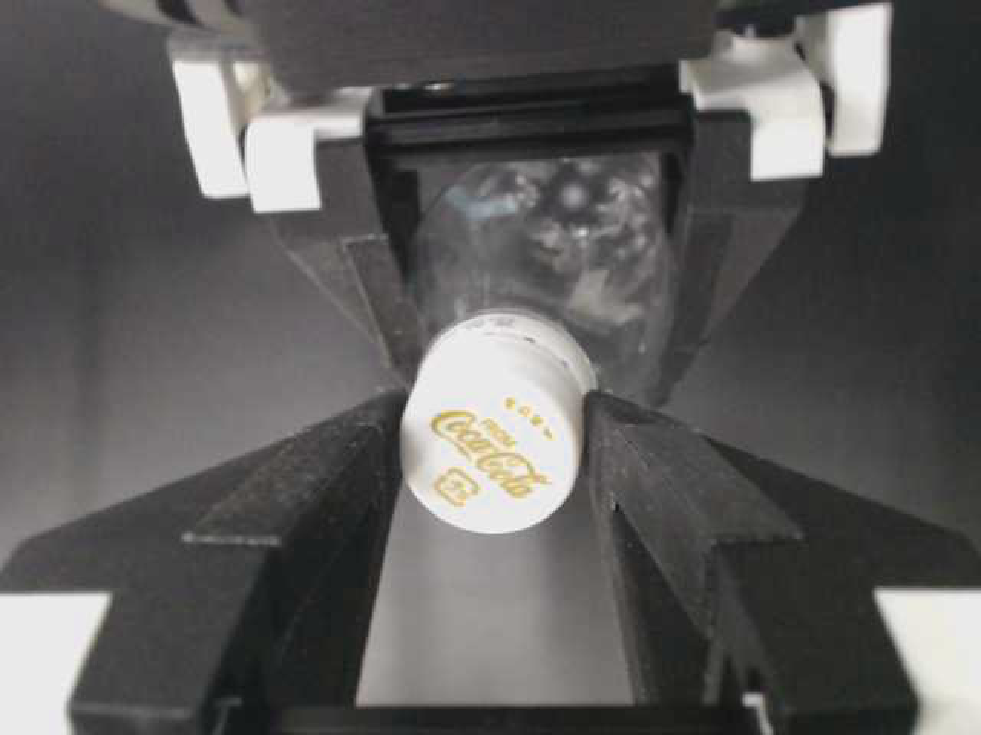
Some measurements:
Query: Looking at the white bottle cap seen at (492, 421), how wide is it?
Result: Close to 1.1 inches.
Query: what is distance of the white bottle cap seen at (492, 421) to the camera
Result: Approximately 6.1 inches.
